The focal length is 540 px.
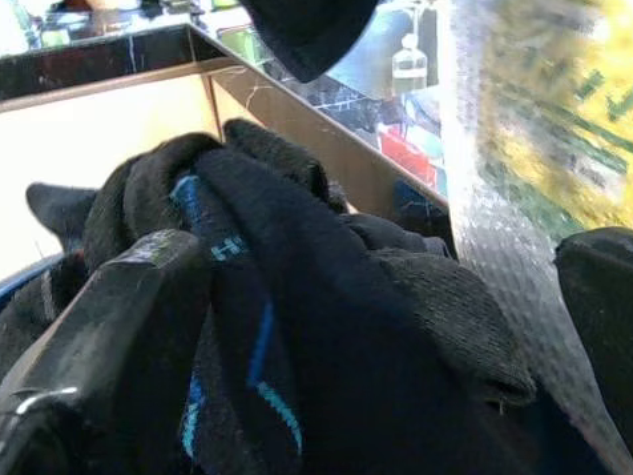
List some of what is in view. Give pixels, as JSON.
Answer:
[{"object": "dark clothes", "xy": [321, 351]}]

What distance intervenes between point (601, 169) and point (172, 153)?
0.385 ft

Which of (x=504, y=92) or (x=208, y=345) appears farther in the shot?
(x=504, y=92)

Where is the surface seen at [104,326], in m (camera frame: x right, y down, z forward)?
(-0.025, 0.010, 0.063)

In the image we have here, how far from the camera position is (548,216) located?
0.604ft

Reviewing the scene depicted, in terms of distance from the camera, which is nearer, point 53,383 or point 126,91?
point 53,383

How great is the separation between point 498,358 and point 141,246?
0.311 feet

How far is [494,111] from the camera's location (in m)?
0.20

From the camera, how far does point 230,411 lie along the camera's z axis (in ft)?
0.34

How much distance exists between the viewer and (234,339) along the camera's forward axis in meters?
0.11

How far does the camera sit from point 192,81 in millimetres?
1236

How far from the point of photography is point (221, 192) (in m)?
0.13

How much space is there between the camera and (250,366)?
0.354 feet

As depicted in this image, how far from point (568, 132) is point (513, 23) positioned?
0.04 metres

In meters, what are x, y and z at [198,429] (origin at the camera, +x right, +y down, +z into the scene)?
(-0.023, 0.037, 0.103)

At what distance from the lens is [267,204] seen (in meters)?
0.13

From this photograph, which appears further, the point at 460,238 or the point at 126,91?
the point at 126,91

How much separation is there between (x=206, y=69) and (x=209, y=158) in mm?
1197
